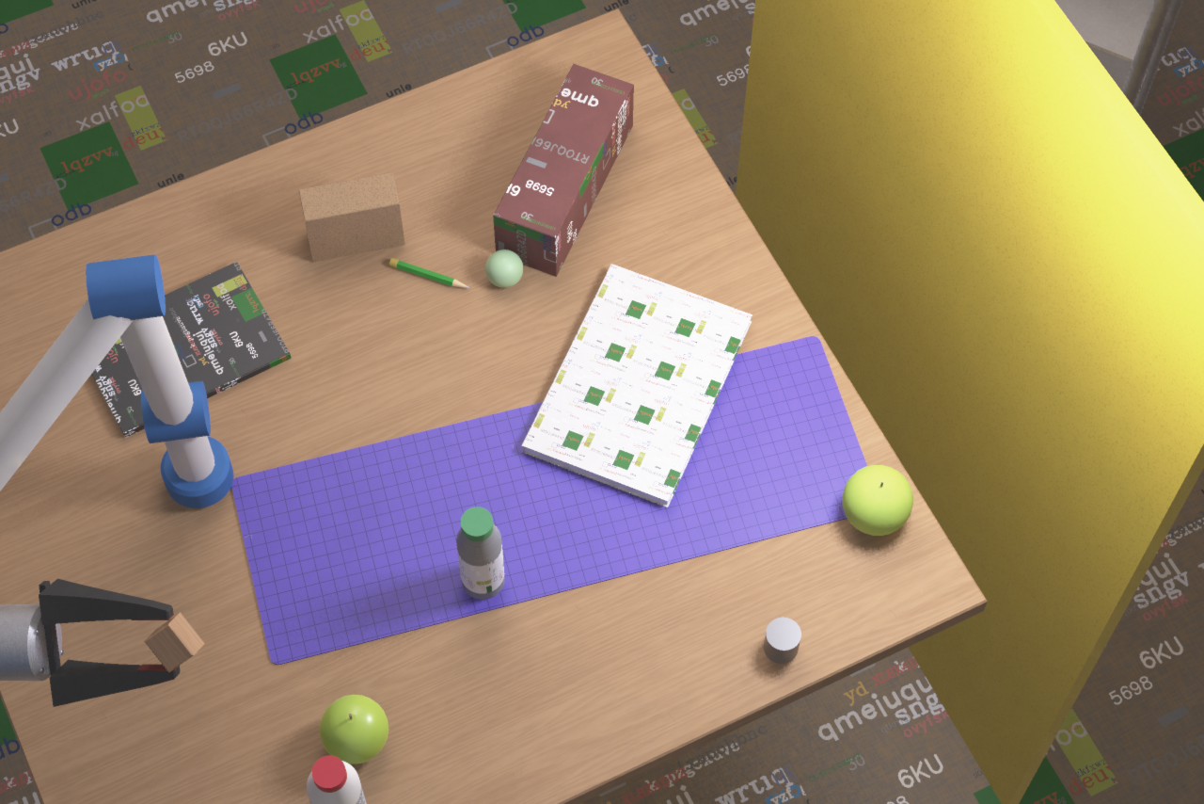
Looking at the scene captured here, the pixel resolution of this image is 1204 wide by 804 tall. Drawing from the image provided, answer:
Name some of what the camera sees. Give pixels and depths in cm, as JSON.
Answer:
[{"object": "cylinder", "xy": [782, 640], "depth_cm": 210.5}, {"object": "pencil", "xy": [425, 273], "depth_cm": 232.5}]

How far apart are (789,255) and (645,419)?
0.73 meters

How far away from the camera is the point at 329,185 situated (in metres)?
2.29

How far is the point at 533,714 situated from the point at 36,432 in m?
0.55

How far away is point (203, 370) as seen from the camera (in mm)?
2268

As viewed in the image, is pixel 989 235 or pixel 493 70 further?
pixel 493 70

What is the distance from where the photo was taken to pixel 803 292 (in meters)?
2.91

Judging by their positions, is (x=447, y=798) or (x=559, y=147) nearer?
(x=447, y=798)

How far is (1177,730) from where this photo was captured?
3.05 m

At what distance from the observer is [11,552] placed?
7.161 feet

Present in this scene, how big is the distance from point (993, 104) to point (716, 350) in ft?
1.23

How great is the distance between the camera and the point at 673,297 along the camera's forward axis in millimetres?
2303

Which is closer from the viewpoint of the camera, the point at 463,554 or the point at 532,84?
the point at 463,554

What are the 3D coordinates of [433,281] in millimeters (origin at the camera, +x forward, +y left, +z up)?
(2331, 178, 126)

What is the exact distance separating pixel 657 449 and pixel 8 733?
1.27 metres

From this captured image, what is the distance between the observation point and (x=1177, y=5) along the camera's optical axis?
313.5cm

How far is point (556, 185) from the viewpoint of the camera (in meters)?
2.29

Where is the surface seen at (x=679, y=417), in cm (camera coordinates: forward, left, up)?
(223.7, -7.9, -1.6)
